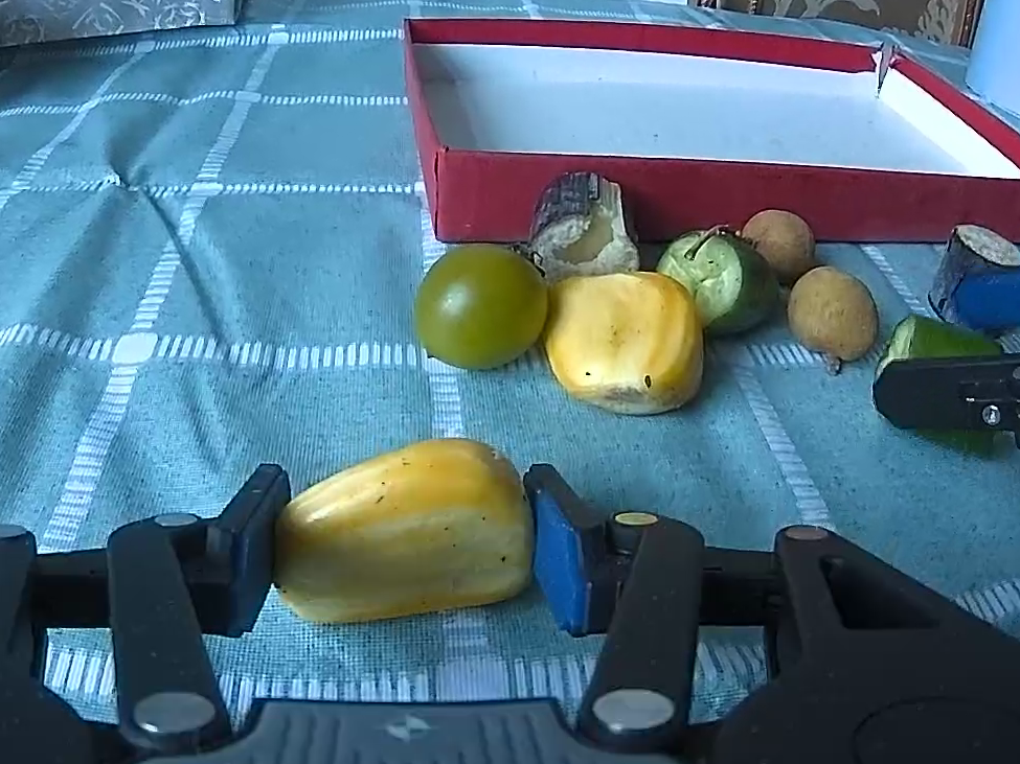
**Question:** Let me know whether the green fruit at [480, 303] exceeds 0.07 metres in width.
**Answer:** no

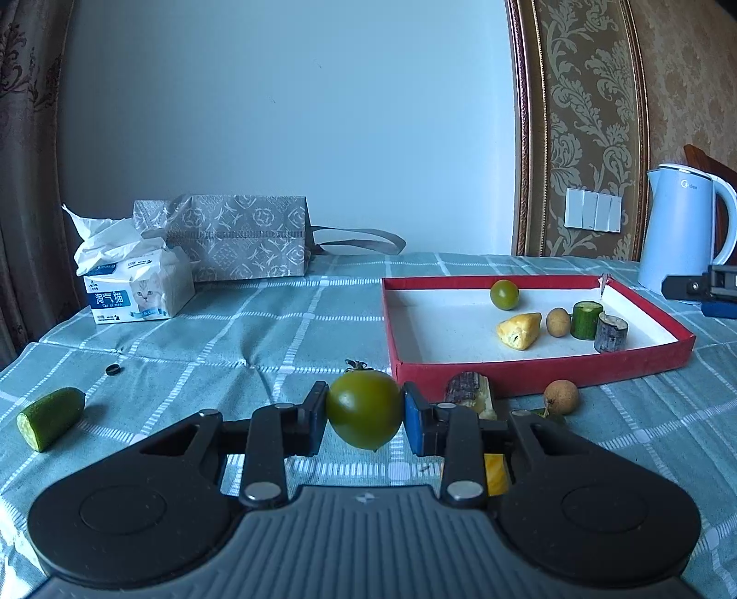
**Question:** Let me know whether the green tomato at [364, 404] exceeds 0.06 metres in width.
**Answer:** no

